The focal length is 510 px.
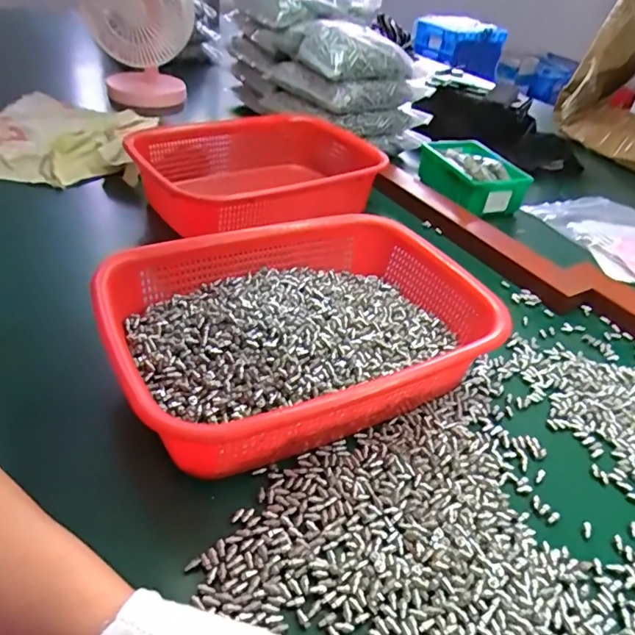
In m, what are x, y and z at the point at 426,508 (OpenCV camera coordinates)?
(0.070, 0.124, 0.328)

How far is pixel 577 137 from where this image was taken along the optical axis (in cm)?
96.8

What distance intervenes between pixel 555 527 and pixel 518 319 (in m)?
0.238

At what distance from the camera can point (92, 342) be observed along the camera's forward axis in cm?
91.7

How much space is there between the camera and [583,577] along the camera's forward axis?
30.5 centimetres

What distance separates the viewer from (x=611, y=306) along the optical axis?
0.529 m

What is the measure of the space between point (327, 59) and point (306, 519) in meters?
0.607

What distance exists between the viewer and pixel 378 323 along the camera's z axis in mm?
429

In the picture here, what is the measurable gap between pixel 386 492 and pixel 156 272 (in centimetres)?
24.7

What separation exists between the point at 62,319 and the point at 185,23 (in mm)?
579

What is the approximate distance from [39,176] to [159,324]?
34.1cm

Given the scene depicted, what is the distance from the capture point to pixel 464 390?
1.374 feet

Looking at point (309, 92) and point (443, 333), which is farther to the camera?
point (309, 92)

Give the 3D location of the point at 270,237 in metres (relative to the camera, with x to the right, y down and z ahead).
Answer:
(-0.042, -0.072, 0.457)

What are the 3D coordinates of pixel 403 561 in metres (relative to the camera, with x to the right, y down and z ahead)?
(0.050, 0.143, 0.298)

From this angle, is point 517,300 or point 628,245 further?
point 628,245

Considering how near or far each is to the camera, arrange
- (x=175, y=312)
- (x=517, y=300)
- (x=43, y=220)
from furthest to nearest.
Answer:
(x=43, y=220), (x=517, y=300), (x=175, y=312)

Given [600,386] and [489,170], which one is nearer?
[600,386]

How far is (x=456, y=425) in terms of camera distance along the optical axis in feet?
1.271

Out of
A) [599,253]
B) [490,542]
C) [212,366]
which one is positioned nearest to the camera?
[490,542]

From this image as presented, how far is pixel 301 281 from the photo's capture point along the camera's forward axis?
1.510ft

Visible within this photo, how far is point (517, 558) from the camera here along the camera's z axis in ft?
1.011

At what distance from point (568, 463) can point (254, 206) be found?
0.364 m
